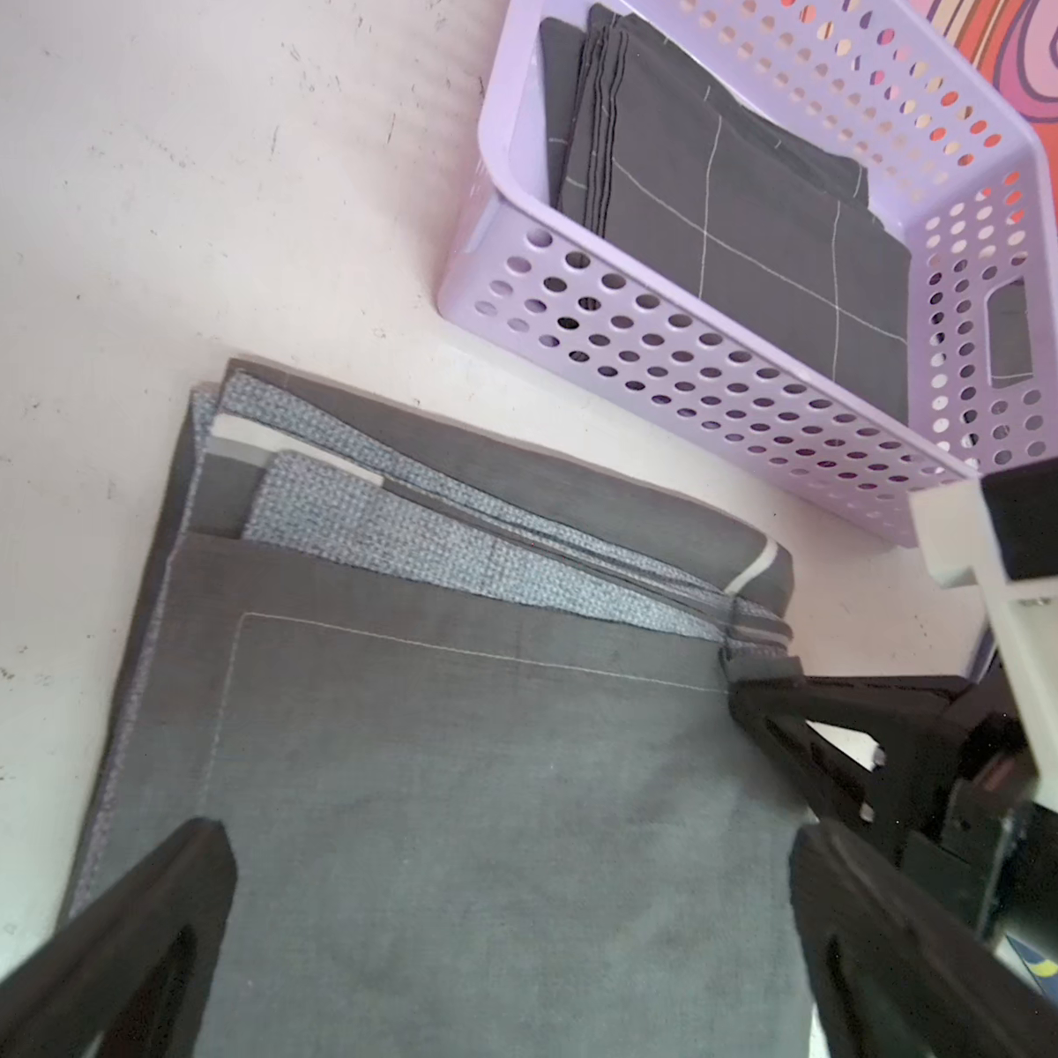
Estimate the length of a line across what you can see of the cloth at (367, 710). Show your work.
Real size ≈ 22.5 cm
Opposite edges: (115, 710), (726, 710)
Size in the image = 726 − 115 = 611 px
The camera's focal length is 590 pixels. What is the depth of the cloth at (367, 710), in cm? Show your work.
Depth = focal length × real size ÷ size in the image = 590 × 22.5 ÷ 611 = 21.7 cm
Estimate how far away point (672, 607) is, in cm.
25.2
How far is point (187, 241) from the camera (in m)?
0.21
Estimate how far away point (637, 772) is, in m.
0.23
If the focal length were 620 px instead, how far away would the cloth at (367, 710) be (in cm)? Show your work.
Depth = focal length × real size ÷ size in the image = 620 × 22.5 ÷ 611 = 22.8 cm
